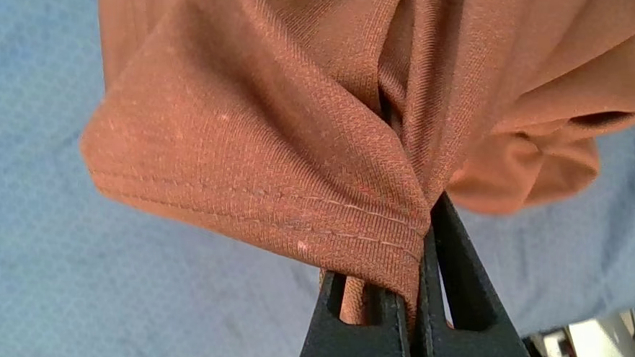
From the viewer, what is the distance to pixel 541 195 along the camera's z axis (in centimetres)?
26.3

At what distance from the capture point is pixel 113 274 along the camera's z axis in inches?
12.35

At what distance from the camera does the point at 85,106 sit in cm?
29.0

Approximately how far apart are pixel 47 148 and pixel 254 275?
0.148 meters

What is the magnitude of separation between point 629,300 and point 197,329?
326 mm

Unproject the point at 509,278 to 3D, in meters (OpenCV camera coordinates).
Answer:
(0.138, 0.072, 0.322)

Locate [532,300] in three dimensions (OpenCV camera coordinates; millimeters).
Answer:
(159, 90, 330)

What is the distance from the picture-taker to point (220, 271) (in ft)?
1.032

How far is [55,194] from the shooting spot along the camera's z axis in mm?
302

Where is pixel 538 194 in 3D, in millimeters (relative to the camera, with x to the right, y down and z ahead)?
(129, 9, 262)

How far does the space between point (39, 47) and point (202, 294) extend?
177 millimetres

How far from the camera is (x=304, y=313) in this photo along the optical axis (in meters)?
0.323

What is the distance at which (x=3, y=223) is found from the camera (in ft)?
0.999

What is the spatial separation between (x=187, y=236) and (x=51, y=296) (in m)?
0.098

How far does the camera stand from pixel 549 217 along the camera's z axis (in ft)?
1.010

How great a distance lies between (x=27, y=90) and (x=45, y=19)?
0.043 meters

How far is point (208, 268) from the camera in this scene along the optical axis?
0.314 meters
